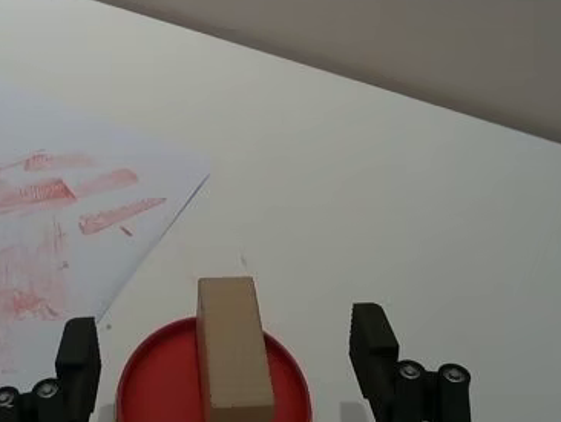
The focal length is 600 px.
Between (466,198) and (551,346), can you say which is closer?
(551,346)

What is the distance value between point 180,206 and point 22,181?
0.238ft

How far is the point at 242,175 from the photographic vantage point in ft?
0.949

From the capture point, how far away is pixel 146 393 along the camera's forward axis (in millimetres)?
192

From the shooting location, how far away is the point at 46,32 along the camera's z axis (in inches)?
13.88

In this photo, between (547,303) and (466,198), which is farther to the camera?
(466,198)

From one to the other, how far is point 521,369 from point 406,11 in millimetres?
213

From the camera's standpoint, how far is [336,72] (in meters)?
0.393

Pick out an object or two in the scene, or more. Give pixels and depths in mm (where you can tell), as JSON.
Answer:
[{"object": "flat round red disc", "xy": [157, 401], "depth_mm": 191}, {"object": "stamp", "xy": [233, 362]}]

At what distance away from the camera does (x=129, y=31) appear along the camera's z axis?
1.201 ft

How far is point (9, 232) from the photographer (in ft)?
0.789

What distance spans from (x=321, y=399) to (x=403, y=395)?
0.066 m

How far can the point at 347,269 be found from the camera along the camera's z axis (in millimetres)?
262

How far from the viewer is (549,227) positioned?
0.987 feet

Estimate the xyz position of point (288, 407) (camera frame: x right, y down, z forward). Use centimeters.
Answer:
(0.2, 6.2, 19.7)

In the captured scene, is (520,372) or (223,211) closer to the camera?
(520,372)

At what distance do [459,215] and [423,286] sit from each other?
0.051 meters

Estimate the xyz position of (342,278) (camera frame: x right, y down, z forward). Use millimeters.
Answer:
(25, 28, 258)
